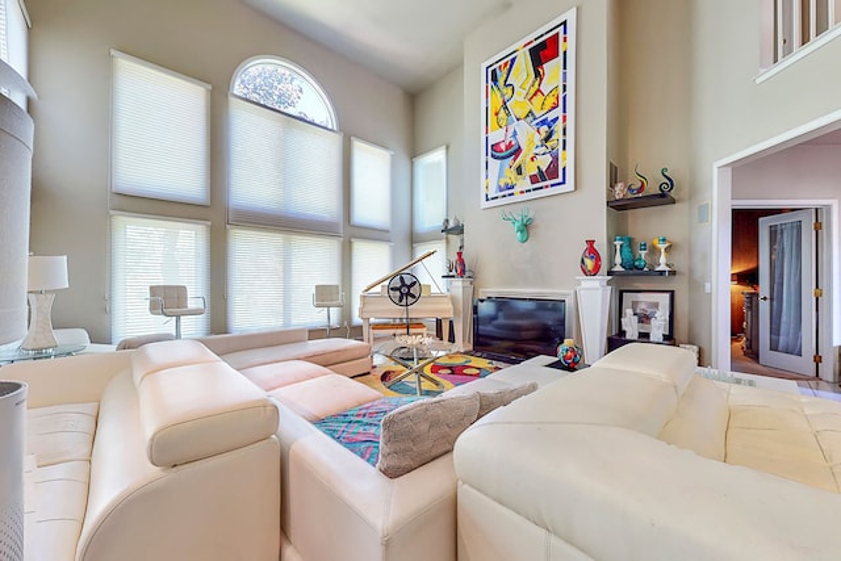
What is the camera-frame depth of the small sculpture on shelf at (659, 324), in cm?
385.4
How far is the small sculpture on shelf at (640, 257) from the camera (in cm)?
394.5
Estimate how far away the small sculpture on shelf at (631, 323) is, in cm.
408.2
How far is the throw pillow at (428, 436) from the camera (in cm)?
100.5
